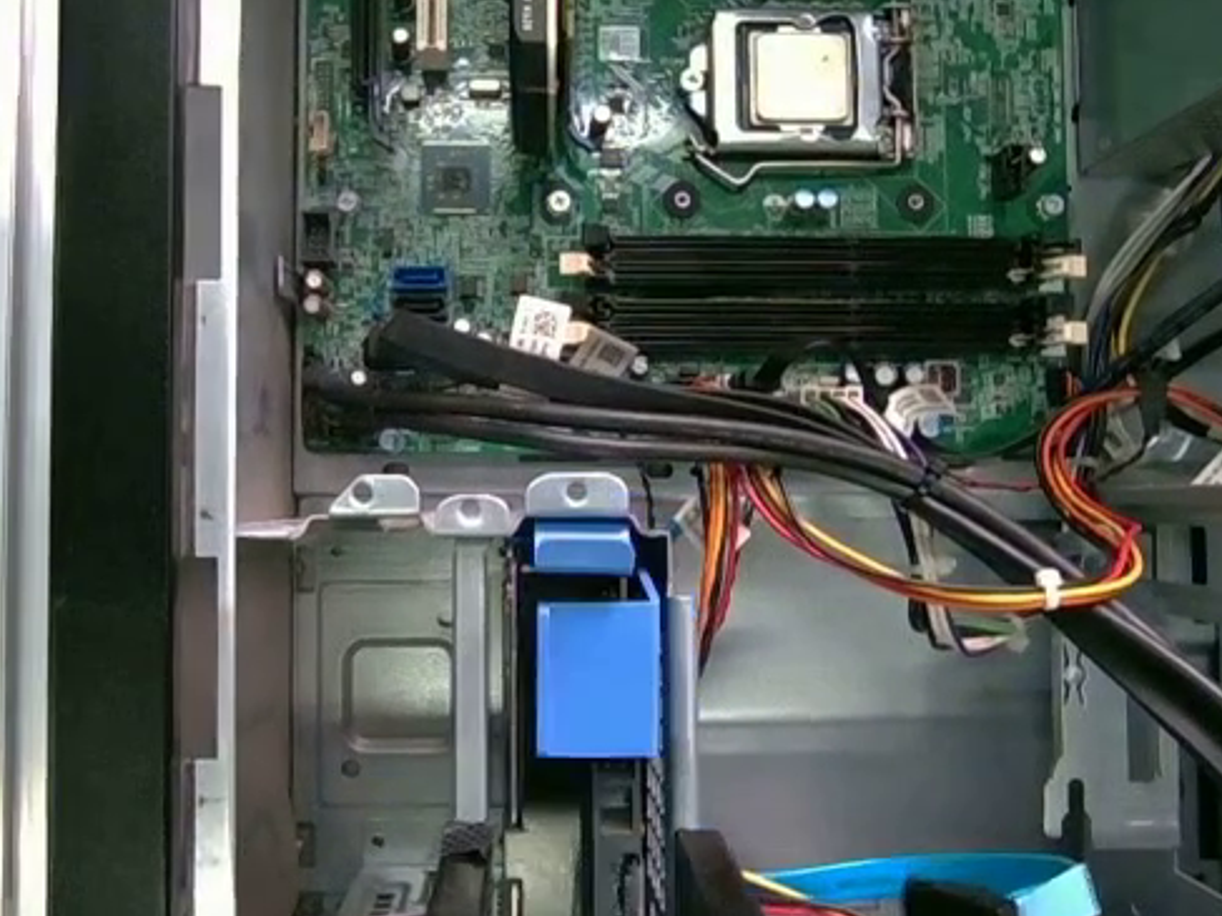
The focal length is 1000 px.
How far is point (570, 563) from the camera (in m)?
0.165
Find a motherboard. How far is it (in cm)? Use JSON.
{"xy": [693, 119], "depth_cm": 31.3}
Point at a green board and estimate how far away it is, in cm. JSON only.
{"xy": [989, 31], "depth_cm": 31.6}
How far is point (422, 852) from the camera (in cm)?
31.4
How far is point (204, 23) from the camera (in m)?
0.159
